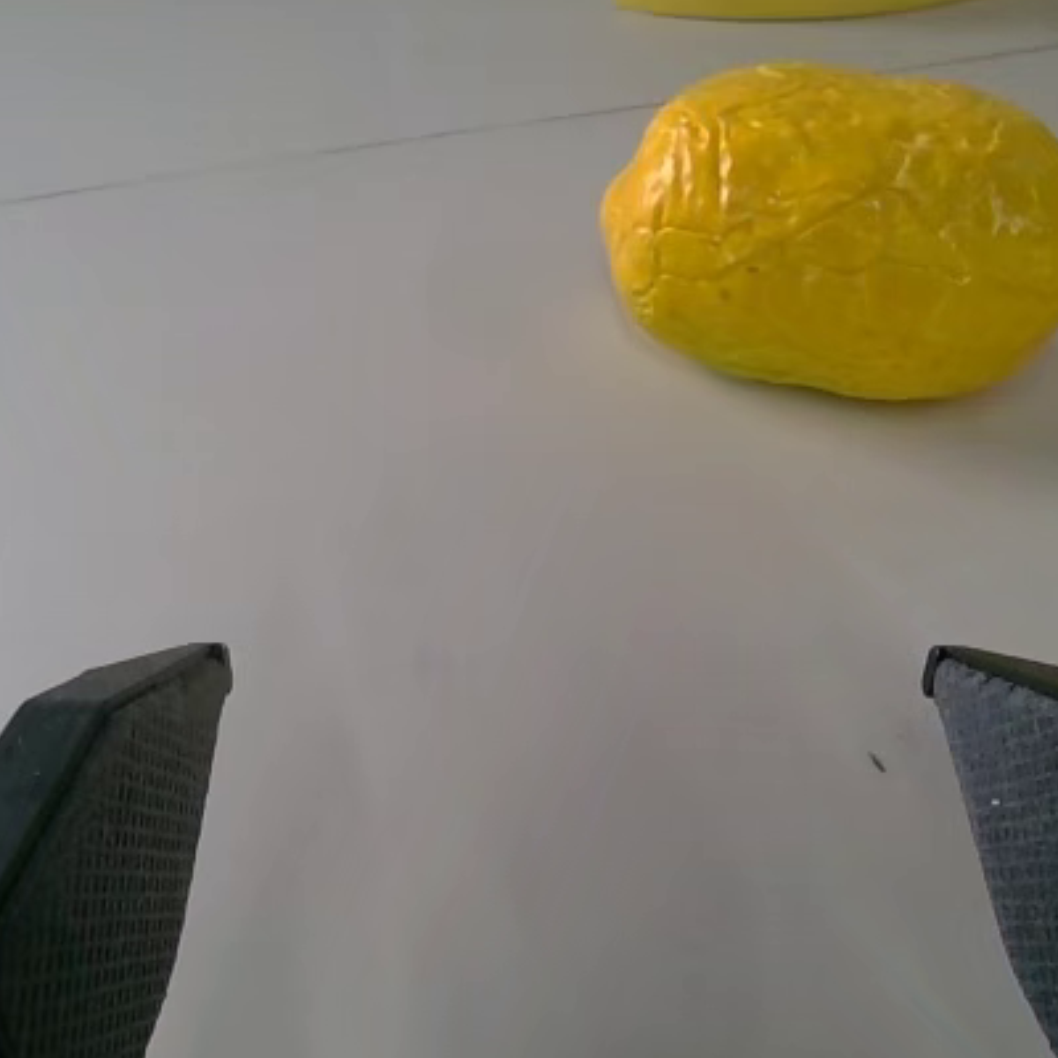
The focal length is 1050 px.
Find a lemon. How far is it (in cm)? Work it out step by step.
Location: (850, 231)
Endpoints: (829, 391), (877, 75)
Apparent size = sqrt((877 - 829)^2 + (391 - 75)^2) = 320 px
Real size ≈ 5.2 cm
Distance = focal length * real size / apparent size = 1050 * 5.2 / 320 = 17.1 cm
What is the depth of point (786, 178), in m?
0.166
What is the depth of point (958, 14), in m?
0.317
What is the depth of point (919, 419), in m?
0.188
